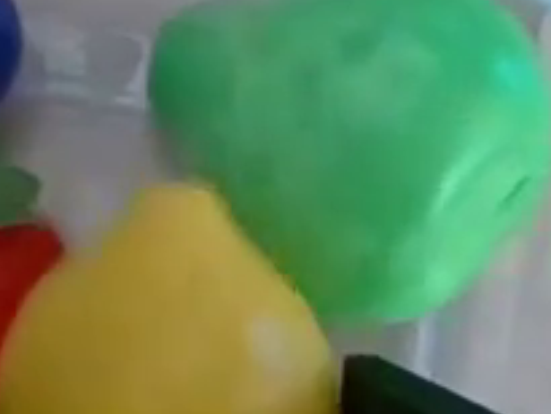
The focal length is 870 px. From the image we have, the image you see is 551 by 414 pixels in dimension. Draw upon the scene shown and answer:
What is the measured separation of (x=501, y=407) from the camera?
16.0 centimetres

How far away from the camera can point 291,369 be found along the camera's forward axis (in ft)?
0.310

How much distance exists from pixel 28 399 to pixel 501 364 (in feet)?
0.311

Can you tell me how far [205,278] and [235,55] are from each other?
1.69 inches

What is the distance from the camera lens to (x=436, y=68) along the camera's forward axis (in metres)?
0.112

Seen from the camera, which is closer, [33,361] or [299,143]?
[33,361]

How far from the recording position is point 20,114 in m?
0.153

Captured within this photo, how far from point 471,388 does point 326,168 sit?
2.51 inches

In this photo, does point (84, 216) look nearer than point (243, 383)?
No

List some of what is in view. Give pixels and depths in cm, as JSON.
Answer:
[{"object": "green fruit", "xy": [356, 122], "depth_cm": 11.4}]

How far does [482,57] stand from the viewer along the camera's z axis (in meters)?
0.113

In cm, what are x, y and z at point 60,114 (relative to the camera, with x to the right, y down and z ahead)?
(-3.9, -1.7, 15.5)

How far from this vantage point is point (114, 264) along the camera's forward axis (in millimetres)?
95

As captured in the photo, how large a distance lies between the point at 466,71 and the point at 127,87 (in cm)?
6.6

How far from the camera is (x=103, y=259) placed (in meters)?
0.096

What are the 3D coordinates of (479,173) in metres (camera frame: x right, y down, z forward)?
(0.023, -0.004, 0.112)

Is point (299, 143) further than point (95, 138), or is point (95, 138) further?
point (95, 138)

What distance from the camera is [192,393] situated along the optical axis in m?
0.089
